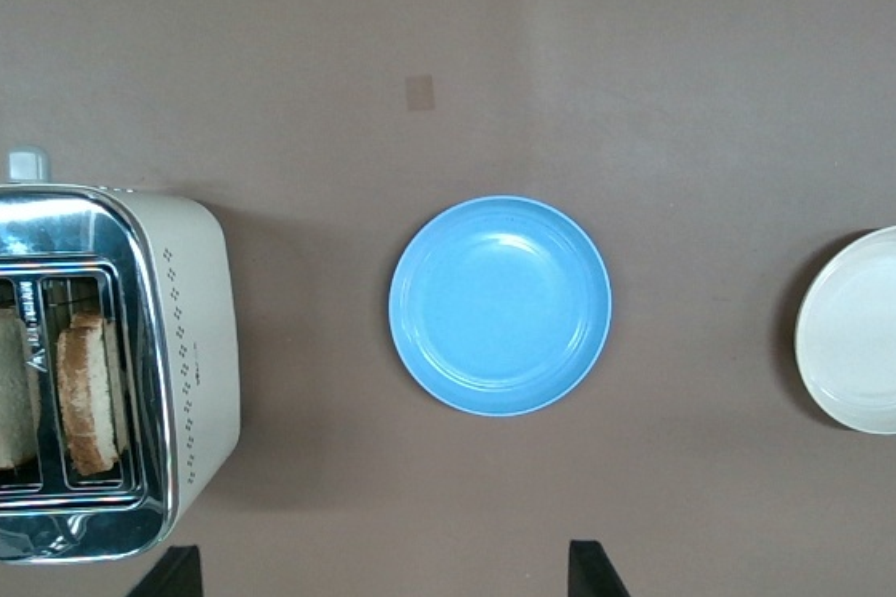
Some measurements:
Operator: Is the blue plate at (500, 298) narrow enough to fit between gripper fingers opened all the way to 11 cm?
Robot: no
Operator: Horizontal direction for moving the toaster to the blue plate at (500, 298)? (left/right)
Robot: right
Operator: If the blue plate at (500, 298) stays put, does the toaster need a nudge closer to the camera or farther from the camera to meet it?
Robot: farther
